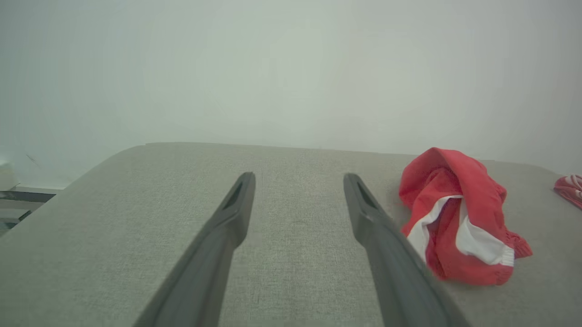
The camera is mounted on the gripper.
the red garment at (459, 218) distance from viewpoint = 20.3cm
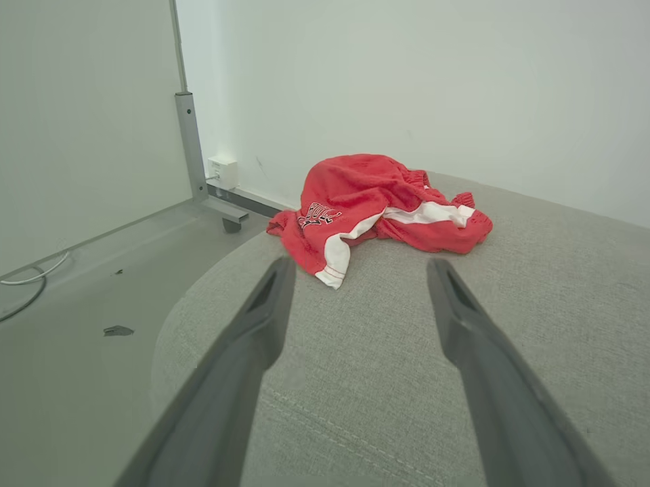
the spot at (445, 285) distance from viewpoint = 9.0cm
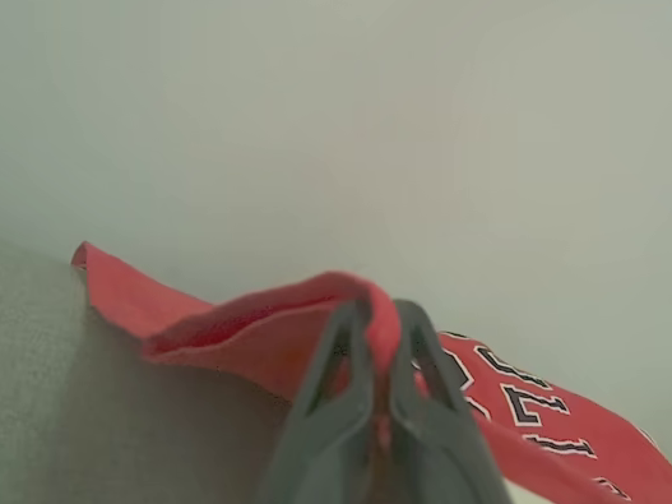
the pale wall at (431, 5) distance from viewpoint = 42.4cm
